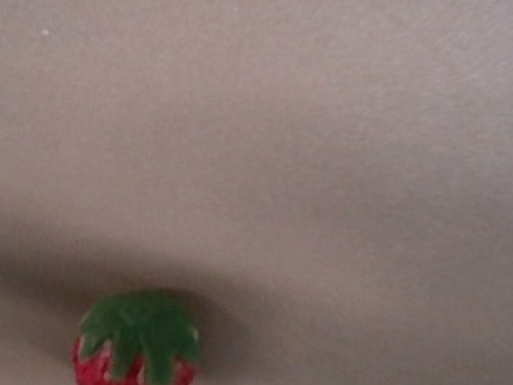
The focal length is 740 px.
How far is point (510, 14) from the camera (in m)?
0.179
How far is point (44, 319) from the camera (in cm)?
19.7
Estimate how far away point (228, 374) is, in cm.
20.1
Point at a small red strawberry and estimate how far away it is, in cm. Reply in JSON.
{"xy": [137, 344], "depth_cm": 18.0}
